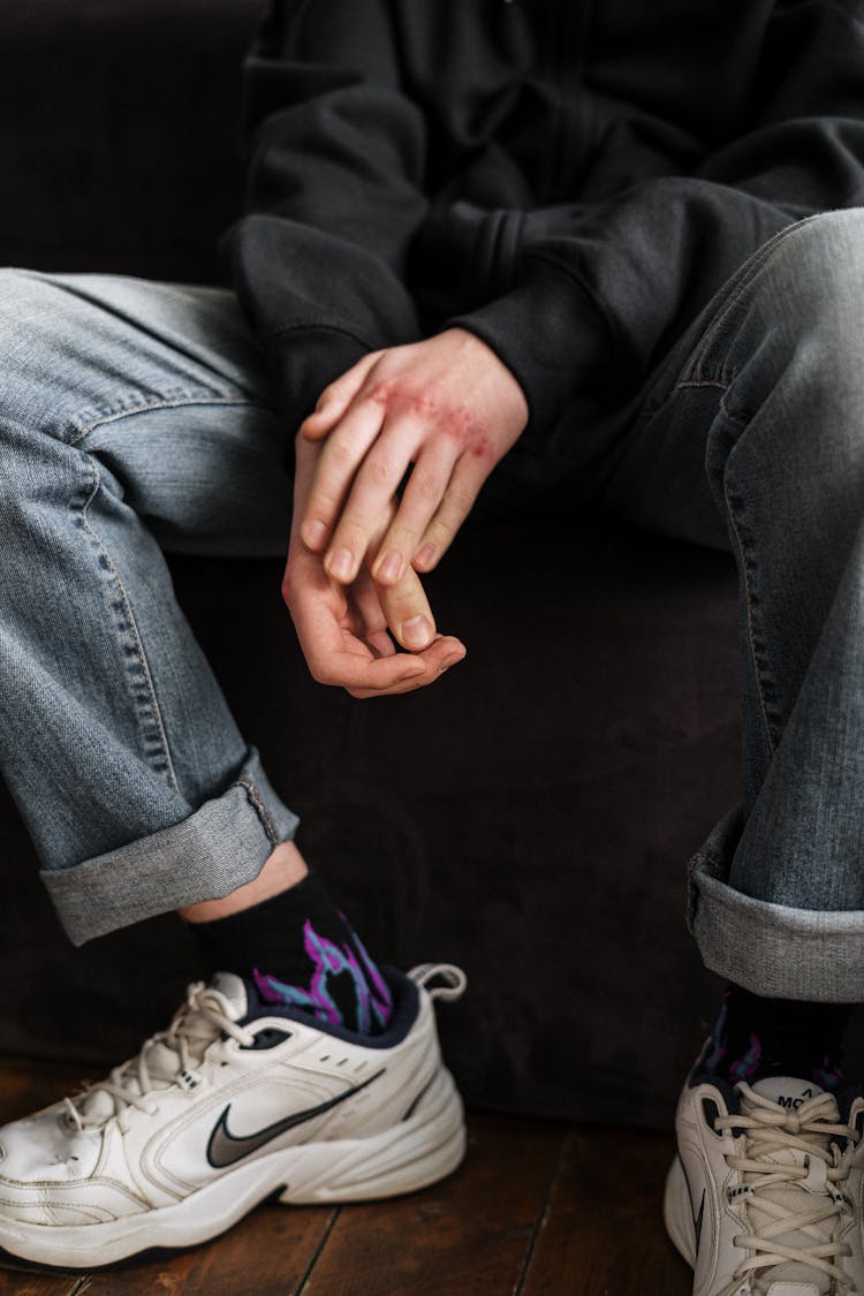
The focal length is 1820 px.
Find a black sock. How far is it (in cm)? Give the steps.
Pixel: (301, 956)
Edge pixels: (191, 923), (392, 1008)
Apparent span = √((392 - 191)² + (1008 - 923)²) = 218 px
Actual span ≈ 13.7 cm
Depth = focal length · actual span / apparent span = 1820 · 13.7 / 218 = 114.4 cm
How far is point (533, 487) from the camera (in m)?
1.212
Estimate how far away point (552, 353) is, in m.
1.105
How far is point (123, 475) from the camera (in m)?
1.128
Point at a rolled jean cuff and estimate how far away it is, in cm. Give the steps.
Pixel: (175, 859)
Edge pixels: (59, 916), (287, 808)
Apparent span = √((287 - 59)² + (916 - 808)²) = 252 px
Actual span ≈ 15.1 cm
Depth = focal length · actual span / apparent span = 1820 · 15.1 / 252 = 109.1 cm
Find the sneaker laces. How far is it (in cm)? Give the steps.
Pixel: (157, 1061)
Edge pixels: (70, 1128), (228, 1005)
Apparent span = √((228 - 70)² + (1128 - 1005)²) = 200 px
Actual span ≈ 12.5 cm
Depth = focal length · actual span / apparent span = 1820 · 12.5 / 200 = 113.8 cm
